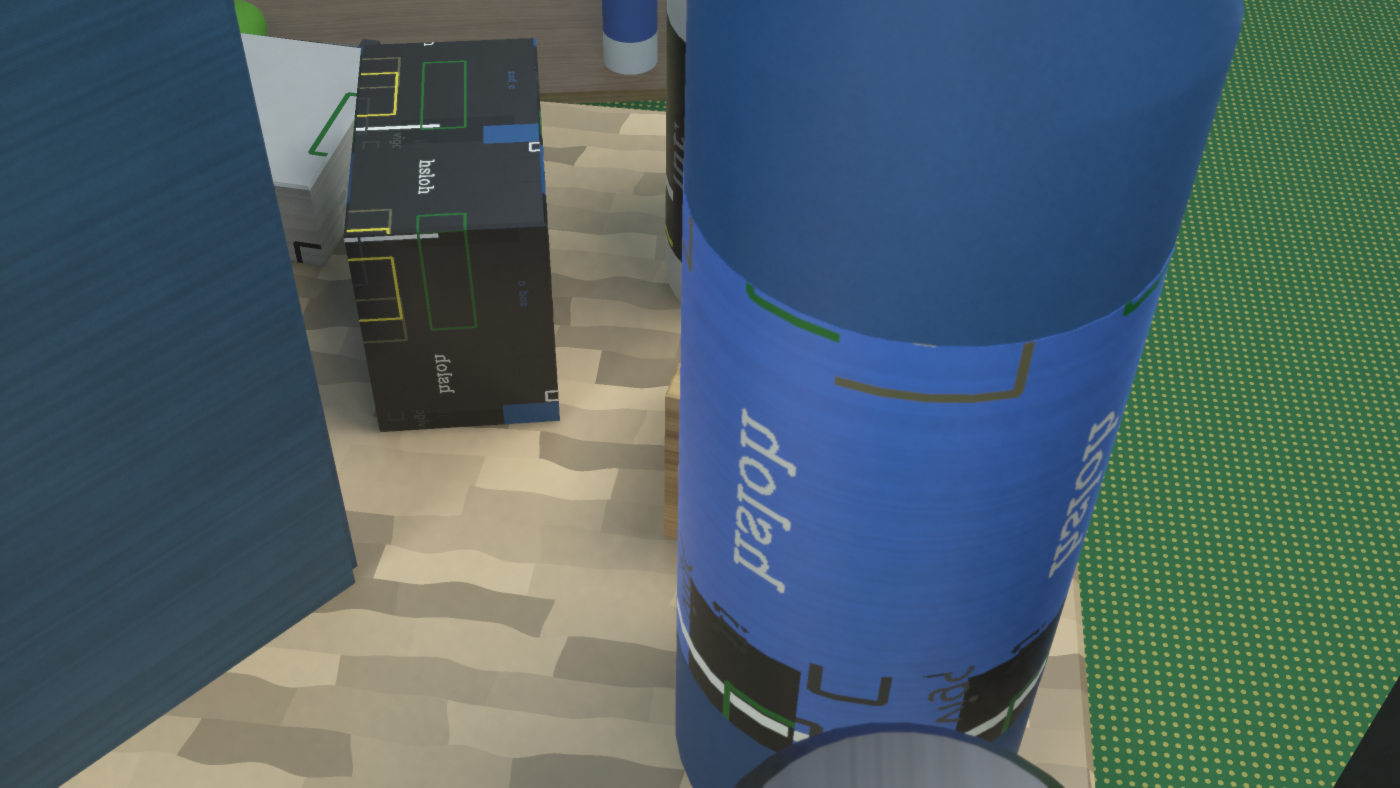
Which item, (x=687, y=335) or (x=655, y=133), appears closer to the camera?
(x=687, y=335)

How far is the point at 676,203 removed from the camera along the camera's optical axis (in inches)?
16.45

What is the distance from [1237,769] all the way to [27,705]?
94.8 cm

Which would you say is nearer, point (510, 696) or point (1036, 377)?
point (1036, 377)

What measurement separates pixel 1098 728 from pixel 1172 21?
982 millimetres

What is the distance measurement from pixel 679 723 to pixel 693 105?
0.158 meters

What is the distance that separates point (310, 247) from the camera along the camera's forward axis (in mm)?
443

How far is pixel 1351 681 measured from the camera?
1.128 m

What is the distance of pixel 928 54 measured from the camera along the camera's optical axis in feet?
0.589

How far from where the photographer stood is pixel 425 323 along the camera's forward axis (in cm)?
37.4

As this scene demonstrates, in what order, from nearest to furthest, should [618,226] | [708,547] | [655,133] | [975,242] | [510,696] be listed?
[975,242], [708,547], [510,696], [618,226], [655,133]

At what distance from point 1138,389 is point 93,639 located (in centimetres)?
115.9

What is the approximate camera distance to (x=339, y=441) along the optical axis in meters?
0.398

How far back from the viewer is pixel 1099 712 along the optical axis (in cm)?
110.4

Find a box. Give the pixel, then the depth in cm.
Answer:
(452, 235), 35.6 cm

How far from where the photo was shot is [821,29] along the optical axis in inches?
7.24

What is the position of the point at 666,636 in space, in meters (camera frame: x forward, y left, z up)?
(0.355, 0.008, -0.057)

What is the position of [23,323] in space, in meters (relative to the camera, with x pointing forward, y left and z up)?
(0.257, 0.115, 0.012)
